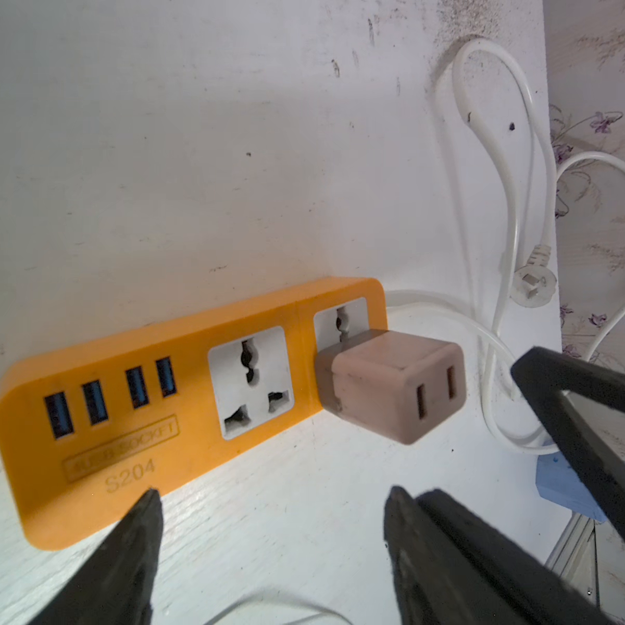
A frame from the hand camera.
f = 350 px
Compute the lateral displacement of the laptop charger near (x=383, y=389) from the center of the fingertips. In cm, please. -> Around 3.6 cm to the right.
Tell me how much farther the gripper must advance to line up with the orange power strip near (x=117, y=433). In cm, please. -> Roughly 1.8 cm ahead of the tips.
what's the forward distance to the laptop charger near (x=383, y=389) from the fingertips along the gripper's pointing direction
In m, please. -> Close to 0.035 m.
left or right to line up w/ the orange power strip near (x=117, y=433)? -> Left, as far as I can tell.
